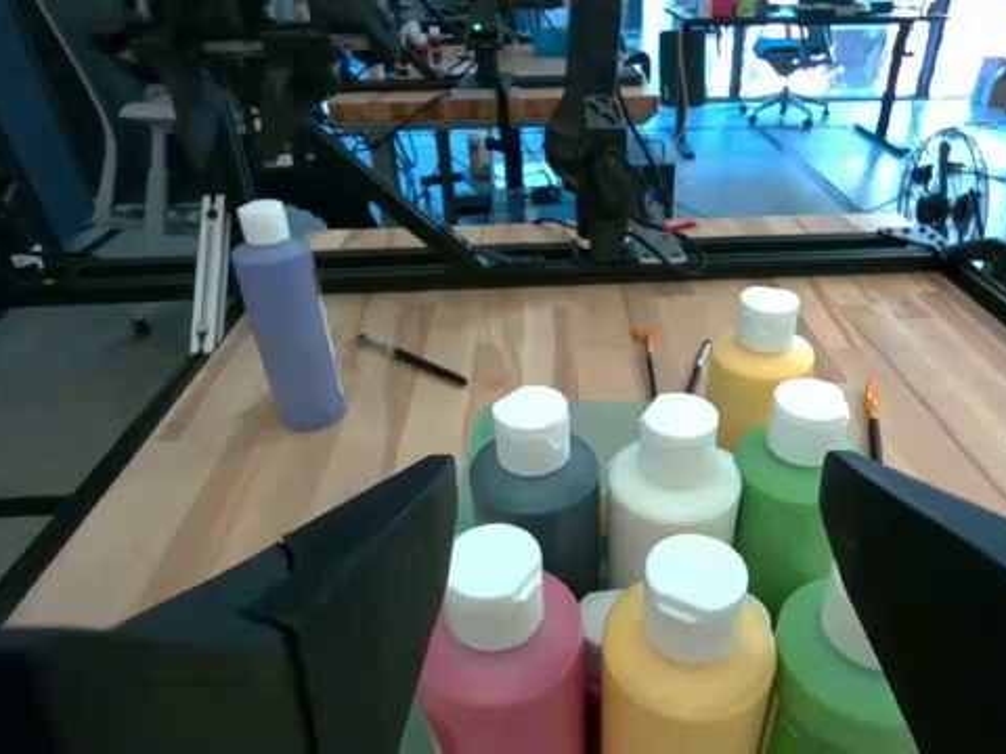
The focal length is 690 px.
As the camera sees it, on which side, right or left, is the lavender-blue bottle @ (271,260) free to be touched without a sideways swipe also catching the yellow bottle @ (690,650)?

left

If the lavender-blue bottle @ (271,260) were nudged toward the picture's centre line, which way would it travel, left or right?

right

